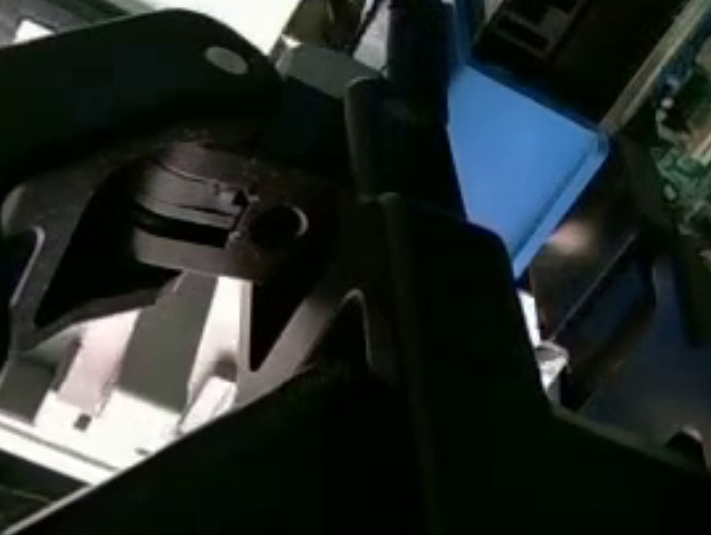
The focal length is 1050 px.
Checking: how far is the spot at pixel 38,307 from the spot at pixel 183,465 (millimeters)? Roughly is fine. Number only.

33

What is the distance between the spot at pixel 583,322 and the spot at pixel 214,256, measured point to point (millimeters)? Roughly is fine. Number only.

49

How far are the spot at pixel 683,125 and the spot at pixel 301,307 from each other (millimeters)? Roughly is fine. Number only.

417

